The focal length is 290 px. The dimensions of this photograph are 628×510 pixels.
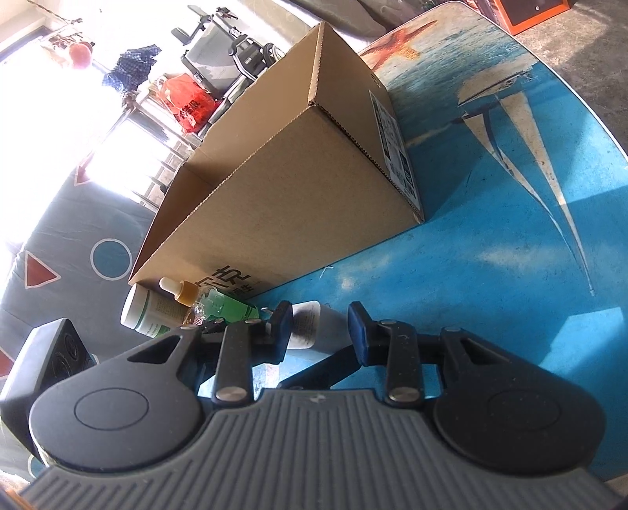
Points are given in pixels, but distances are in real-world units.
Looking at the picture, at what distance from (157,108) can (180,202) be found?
6.178ft

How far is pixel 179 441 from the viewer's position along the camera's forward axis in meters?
0.040

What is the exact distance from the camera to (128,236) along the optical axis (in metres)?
1.322

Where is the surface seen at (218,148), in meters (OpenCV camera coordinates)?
(-0.150, -0.140, 0.411)

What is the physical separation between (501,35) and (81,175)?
178.7cm

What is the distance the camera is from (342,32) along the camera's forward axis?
101.2cm

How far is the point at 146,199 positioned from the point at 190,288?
156.2cm

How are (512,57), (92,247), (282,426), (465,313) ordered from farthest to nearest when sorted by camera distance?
(92,247) > (512,57) > (465,313) > (282,426)

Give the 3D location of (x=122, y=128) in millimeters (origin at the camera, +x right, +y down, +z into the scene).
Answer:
(-1298, -750, 1527)

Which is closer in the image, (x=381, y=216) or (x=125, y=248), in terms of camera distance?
(x=381, y=216)

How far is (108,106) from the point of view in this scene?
5.008ft

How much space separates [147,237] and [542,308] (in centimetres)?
42.0

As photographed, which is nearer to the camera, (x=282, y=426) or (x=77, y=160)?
(x=282, y=426)

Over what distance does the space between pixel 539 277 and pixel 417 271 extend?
0.271ft

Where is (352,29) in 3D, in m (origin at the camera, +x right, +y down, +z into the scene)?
(0.148, -0.921, 1.030)

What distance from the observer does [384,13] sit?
1.062m

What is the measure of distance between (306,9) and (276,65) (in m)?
1.003

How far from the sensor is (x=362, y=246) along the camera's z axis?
0.226 m

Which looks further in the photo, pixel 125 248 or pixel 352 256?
pixel 125 248

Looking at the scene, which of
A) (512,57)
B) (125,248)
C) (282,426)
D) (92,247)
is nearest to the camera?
(282,426)

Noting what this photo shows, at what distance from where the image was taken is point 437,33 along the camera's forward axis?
1.037ft

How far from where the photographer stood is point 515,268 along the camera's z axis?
0.139 m

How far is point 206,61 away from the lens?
153.7cm
